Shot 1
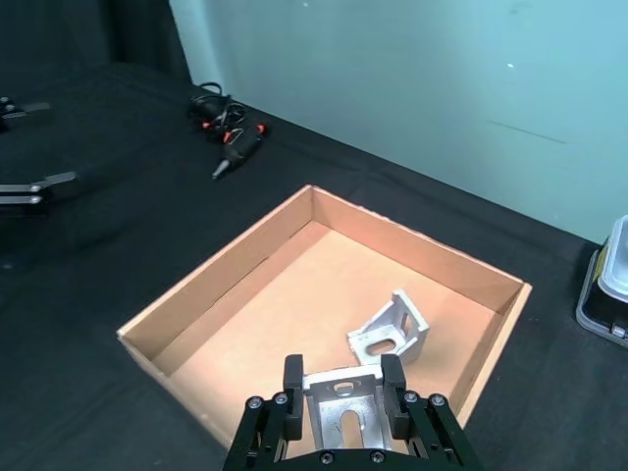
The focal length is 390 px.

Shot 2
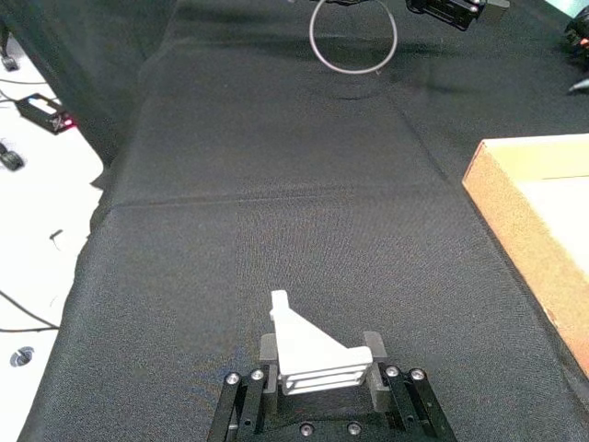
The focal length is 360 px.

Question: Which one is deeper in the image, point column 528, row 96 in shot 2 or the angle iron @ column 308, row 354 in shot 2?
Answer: Point column 528, row 96 in shot 2.

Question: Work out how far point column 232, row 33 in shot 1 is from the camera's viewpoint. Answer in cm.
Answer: 90.4 cm.

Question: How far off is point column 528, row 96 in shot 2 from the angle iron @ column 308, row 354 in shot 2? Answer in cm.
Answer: 38.7 cm.

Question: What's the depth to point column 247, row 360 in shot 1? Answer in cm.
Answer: 27.2 cm.

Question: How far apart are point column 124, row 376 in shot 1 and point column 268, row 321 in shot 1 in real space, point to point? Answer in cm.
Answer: 10.5 cm.

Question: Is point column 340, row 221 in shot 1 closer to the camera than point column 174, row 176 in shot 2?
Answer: No.

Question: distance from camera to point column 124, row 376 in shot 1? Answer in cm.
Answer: 26.6 cm.

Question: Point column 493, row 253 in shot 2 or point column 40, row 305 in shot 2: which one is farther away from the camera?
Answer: Point column 40, row 305 in shot 2.

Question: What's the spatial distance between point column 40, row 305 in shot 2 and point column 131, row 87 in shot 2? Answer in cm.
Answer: 63.1 cm.

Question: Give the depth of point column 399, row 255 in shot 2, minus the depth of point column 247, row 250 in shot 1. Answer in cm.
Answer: -8.3 cm.

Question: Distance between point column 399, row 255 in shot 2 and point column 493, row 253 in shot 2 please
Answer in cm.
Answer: 6.3 cm.

